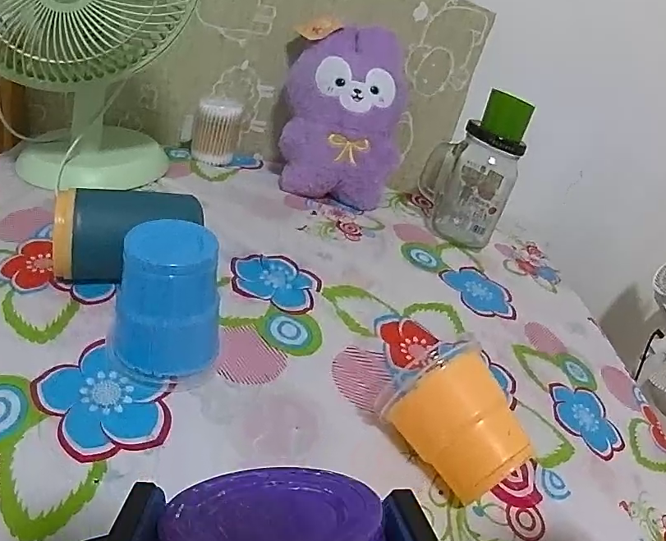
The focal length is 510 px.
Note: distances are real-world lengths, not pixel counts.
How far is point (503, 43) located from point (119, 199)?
1.761ft

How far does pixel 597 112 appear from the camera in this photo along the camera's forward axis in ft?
2.21

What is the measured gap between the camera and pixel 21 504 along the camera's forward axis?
7.37 inches

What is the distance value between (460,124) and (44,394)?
604 mm

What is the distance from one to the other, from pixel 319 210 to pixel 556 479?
0.37 meters

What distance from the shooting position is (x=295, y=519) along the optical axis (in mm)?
99

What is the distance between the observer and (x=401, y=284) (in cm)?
47.1

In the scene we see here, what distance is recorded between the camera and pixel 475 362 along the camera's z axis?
0.910 feet

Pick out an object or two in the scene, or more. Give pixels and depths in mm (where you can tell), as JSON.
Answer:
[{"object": "green fan", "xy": [80, 14], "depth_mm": 340}, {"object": "glass jar", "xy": [478, 178]}, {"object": "blue cup", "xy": [170, 301], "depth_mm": 259}, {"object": "purple plush", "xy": [346, 121], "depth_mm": 543}, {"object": "dark teal cup", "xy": [117, 231]}, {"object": "swab jar", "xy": [219, 129], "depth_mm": 578}]

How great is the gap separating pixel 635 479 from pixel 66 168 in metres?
0.59

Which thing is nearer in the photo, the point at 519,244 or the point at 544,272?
the point at 544,272

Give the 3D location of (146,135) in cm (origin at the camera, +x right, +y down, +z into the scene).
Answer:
(-21.9, -17.1, 57.3)

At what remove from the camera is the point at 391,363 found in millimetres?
363

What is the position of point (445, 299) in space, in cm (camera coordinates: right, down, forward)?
(10.7, 2.5, 47.1)

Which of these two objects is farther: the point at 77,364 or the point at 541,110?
the point at 541,110

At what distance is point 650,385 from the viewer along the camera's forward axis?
74.9 centimetres

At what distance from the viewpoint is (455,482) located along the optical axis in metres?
0.26

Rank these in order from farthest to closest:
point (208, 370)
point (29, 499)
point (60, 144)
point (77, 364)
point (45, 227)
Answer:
point (60, 144) > point (45, 227) > point (208, 370) > point (77, 364) > point (29, 499)
